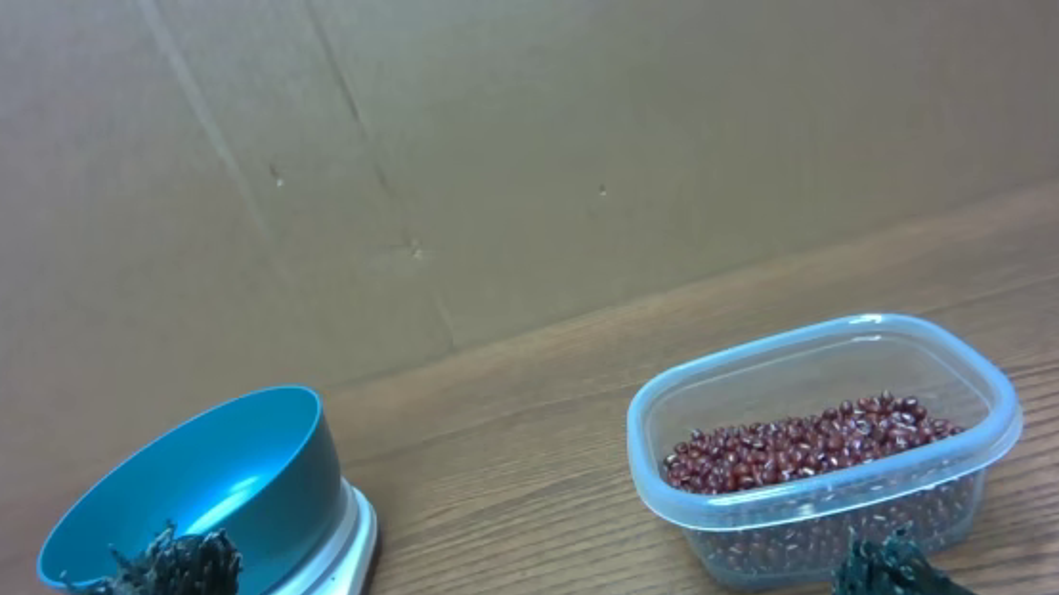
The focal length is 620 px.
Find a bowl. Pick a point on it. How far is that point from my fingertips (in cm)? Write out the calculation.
Where the fingertips would meet: at (538, 569), depth ≈ 9.5 cm
Bowl: at (767, 534), depth ≈ 25.8 cm
Ahead = object depth - fingertip depth = 25.8 - 9.5 = 16.3 cm
Right of the fingertips ≈ 9.5 cm
Down from the fingertips ≈ 4.6 cm
Total distance = sqrt(ahead^2 + right^2 + down^2) = sqrt(16.3^2 + 9.5^2 + 4.6^2) = 19.4 cm
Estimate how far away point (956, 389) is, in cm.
27.8
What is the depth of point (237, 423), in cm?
44.0
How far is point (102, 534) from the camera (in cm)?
38.1
